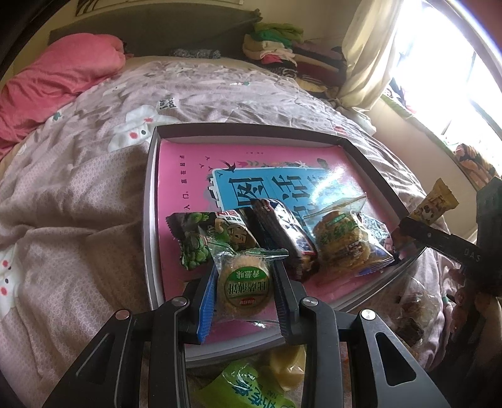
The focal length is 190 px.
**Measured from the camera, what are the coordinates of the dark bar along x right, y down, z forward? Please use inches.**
(1.0, 0.6, 5.1)

